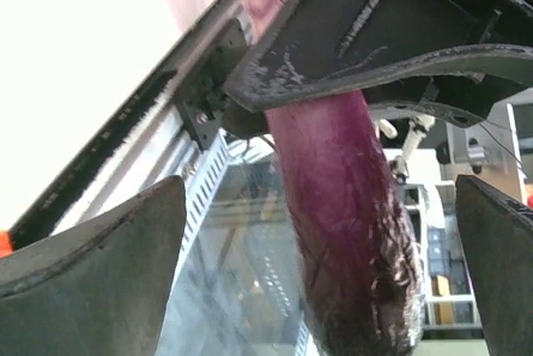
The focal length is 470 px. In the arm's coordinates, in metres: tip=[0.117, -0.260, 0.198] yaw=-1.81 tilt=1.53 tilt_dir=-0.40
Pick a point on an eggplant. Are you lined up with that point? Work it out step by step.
Eggplant: at (343, 222)
Where the gripper would land if it went straight down: (320, 186)
Gap right in the image ≈ 0.008 m
Gap up in the image ≈ -0.009 m
Image right, in the arm's axes = (cos(yaw), sin(yaw)) = (cos(-1.81), sin(-1.81)) = (-0.237, -0.972)
Image up, in the arm's axes = (-sin(yaw), cos(yaw)) = (0.972, -0.237)
Move = gap right × image right + gap up × image up = 0.008 × (-0.237, -0.972) + (-0.009) × (0.972, -0.237) = (-0.011, -0.006) m
New position = tip + move = (0.117, -0.260) + (-0.011, -0.006) = (0.106, -0.266) m
Distance to move = √((-0.011)² + (-0.006)²) = 0.013 m
Lined up (within 0.02 m)? 0.013 < 0.02, so yes
